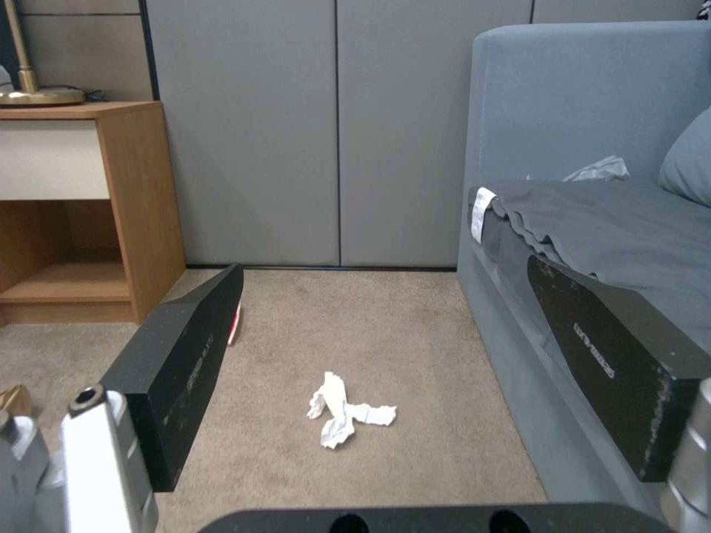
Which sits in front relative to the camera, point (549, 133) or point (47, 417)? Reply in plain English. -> Depth-wise, of point (549, 133) and point (47, 417), the nearer is point (47, 417).
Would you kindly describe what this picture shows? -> A robot gripper with two black fingers faces a carpeted bedroom floor with a crumpled white tissue on it, between a wooden nightstand and a blue-grey upholstered bed, with grey panels behind.
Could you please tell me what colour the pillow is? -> Light blue-grey
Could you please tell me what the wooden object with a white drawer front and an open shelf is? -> A nightstand
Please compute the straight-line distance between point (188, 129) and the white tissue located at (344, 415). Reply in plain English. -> Measured point to point, point (188, 129) and the white tissue located at (344, 415) are 846 mm apart.
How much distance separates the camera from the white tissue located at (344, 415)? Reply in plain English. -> The z-distance from the camera to the white tissue located at (344, 415) is 714 mm.
